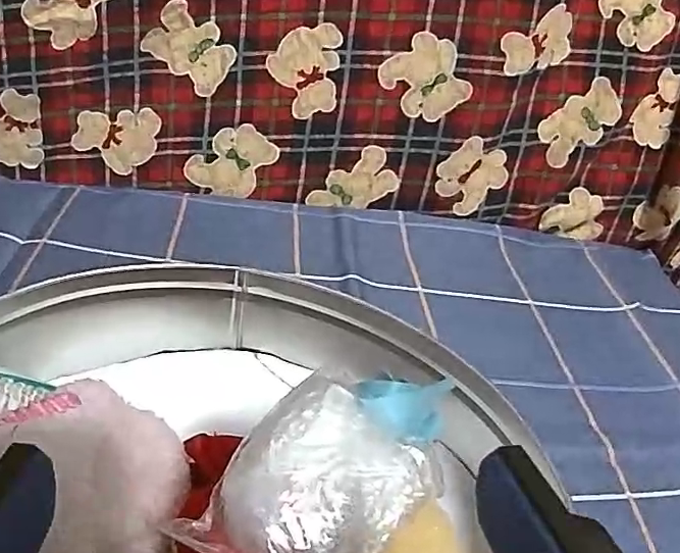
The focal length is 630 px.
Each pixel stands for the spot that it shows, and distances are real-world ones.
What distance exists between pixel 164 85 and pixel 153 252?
139 millimetres

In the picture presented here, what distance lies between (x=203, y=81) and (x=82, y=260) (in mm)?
170

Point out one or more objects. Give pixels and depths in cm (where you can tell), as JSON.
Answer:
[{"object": "round metal tin", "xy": [471, 385], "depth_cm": 26.6}, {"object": "pink-edged white cloth", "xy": [93, 498]}]

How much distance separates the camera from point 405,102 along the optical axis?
0.487 meters

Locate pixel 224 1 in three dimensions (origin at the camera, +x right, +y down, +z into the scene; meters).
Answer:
(-0.081, -0.205, 0.428)

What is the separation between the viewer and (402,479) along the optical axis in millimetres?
168

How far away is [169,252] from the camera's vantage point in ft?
1.393

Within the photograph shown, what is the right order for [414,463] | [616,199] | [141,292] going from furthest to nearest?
[616,199] > [141,292] > [414,463]

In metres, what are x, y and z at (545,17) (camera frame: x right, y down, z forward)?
(0.168, -0.203, 0.450)

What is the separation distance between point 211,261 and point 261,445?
0.267 m

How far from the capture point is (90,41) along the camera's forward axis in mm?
422

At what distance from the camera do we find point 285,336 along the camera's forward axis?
12.40 inches

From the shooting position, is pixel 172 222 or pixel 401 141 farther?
pixel 401 141

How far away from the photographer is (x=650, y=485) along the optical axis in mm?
313

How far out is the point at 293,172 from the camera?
51.4 centimetres

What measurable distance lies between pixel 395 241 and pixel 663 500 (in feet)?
0.925

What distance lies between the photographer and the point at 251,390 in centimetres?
30.6

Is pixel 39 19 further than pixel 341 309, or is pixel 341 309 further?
pixel 39 19
